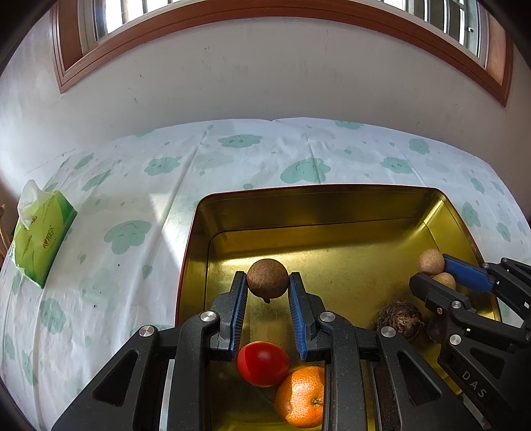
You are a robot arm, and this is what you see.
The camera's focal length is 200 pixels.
> Confirm or deny: the rough brown round fruit near (x=268, y=280) is wider than 1 cm. Return a boolean.
True
> Between the tomato near (x=262, y=362) and the dark wrinkled ball near (x=402, y=316), what's the distance, in centimetres? Reply in plain English.
approx 9.8 cm
> i need the depth for the rough brown round fruit near (x=268, y=280)
Report lengths in centimetres. Reply in plain English.
About 11.0 cm.
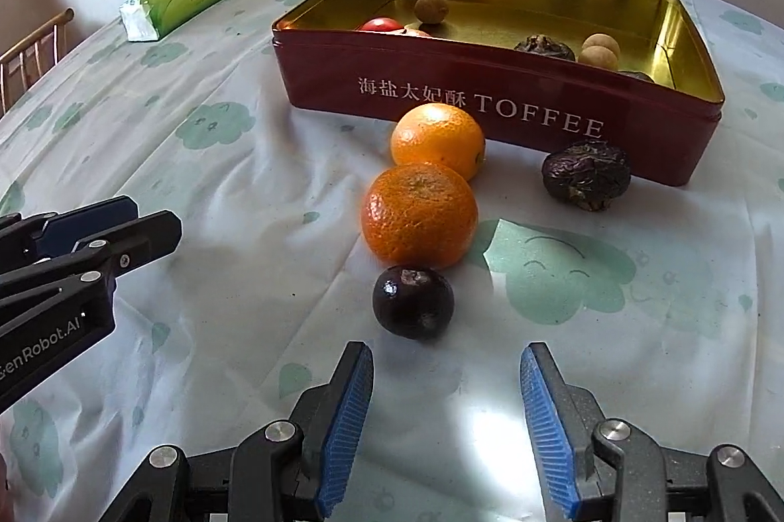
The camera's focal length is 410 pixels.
> Confirm or deny: the small dark glossy fruit near (x=413, y=302) is wider than 5 cm. Return a boolean.
False
> Between the tan round fruit near (x=597, y=57) and the small dark glossy fruit near (x=413, y=302), what's the distance, in centimetres? Reply in plain English.
approx 18.9 cm
> i need the depth for the tan round fruit near (x=597, y=57)
Report lengths in centimetres. Reply in plain English.
About 21.5 cm.
